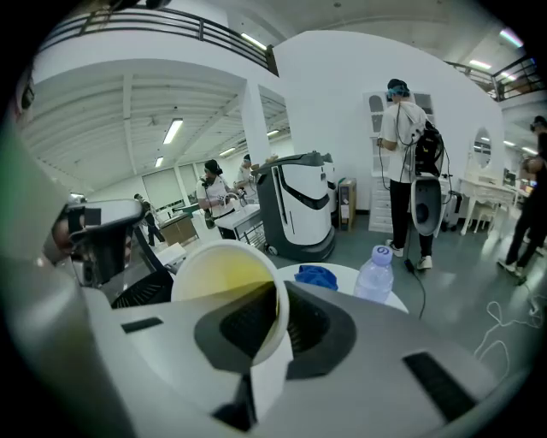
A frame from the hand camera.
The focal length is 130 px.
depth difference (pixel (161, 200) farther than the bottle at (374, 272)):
4.09 m
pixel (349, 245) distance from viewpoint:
1.37 m
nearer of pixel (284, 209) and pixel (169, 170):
pixel (284, 209)
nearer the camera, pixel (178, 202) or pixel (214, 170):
pixel (214, 170)
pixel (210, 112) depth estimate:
2.12 m
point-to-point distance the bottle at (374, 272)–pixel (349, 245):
1.40 m
